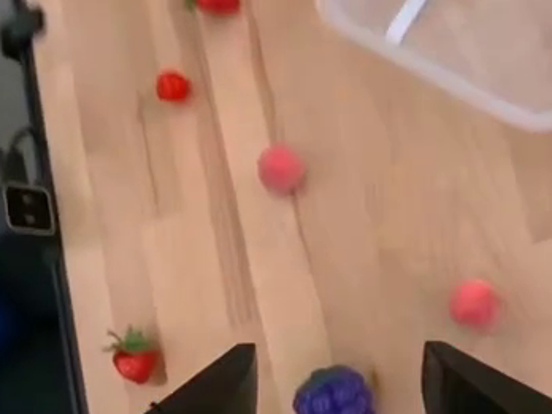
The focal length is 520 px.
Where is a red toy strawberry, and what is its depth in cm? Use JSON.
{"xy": [137, 354], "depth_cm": 39.5}
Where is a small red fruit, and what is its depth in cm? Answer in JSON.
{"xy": [172, 83], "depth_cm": 39.5}
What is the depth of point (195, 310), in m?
0.401
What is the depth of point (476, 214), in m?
0.315
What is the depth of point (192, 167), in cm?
40.7
